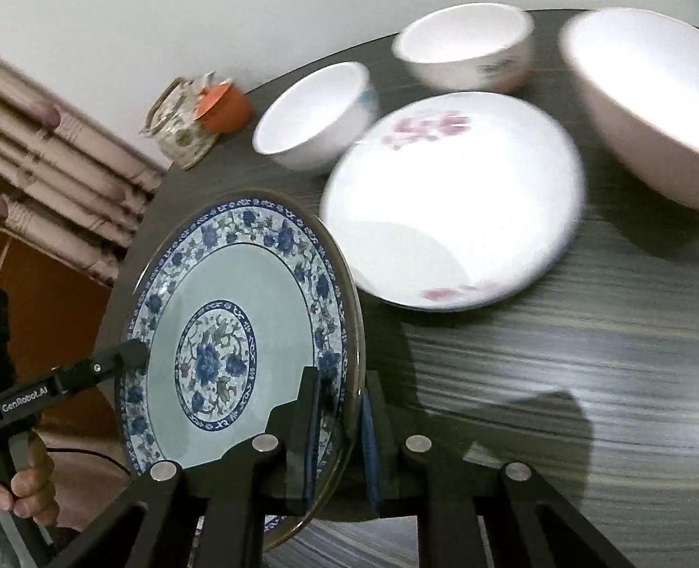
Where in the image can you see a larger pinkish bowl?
(662,96)

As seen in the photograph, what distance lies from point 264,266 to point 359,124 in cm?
14.0

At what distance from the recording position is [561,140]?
6.00 inches

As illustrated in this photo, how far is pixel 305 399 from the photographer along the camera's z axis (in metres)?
0.098

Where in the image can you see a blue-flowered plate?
(242, 279)

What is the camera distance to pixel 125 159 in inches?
30.88

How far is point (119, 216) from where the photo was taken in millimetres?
821

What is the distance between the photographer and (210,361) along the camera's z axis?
0.627 feet

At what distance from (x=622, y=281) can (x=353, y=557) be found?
0.707 ft

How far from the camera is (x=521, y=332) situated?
156mm

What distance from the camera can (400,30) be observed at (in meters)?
0.350

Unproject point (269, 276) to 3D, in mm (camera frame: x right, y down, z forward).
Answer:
(-42, -4, 170)

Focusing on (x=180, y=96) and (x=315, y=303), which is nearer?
(x=315, y=303)

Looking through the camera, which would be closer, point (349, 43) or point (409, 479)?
point (409, 479)

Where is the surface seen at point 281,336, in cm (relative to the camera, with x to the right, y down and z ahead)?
(-3.3, 2.6, 16.1)

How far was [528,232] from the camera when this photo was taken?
0.165 metres

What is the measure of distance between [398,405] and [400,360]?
26mm

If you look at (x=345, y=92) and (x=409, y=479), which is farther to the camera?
(x=345, y=92)

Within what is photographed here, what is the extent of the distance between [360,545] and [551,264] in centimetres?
19.2
